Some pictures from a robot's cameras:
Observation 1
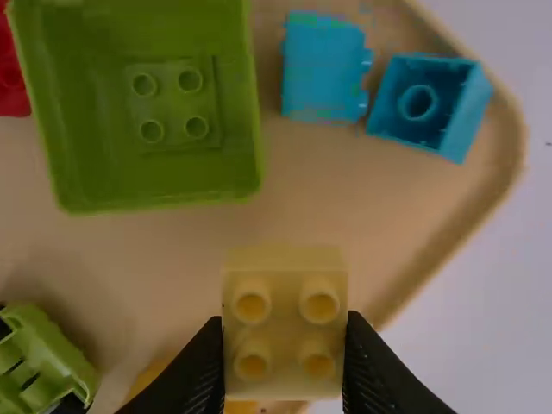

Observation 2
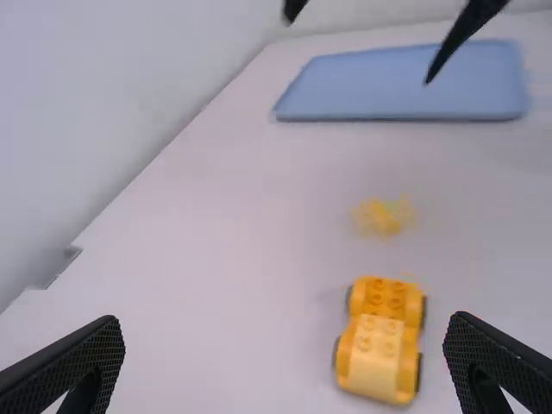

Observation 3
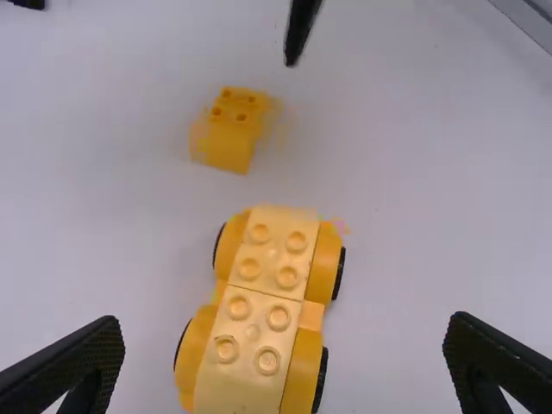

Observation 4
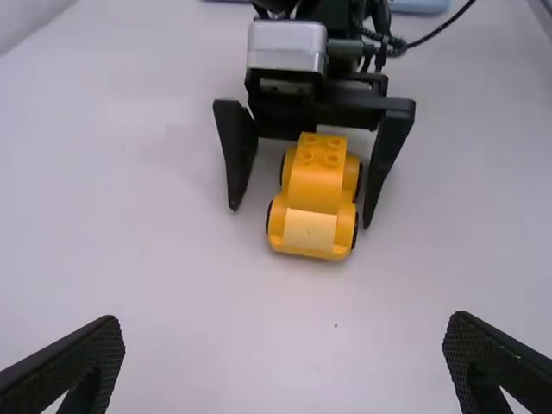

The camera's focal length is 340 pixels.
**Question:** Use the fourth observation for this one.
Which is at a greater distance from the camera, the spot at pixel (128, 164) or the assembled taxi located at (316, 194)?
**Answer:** The spot at pixel (128, 164) is more distant.

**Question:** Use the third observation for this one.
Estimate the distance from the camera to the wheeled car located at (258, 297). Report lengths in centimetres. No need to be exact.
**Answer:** 13 centimetres from the camera.

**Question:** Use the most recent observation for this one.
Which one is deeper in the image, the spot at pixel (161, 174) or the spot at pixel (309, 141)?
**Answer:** The spot at pixel (161, 174) is farther.

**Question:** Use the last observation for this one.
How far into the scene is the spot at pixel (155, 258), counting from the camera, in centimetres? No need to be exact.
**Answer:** The spot at pixel (155, 258) sits about 23 centimetres away.

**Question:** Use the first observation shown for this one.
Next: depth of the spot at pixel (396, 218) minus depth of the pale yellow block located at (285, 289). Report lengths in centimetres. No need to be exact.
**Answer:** 7 centimetres more distance.

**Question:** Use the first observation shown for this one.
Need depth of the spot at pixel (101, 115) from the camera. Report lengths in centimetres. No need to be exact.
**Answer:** About 12 centimetres from the camera.

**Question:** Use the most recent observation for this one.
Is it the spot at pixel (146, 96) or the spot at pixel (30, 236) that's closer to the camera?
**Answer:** The spot at pixel (30, 236) is closer.

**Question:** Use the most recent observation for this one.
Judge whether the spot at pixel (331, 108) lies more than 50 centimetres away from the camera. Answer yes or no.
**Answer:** No.

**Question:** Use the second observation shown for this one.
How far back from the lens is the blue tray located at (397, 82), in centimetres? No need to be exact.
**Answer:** Close to 59 centimetres.

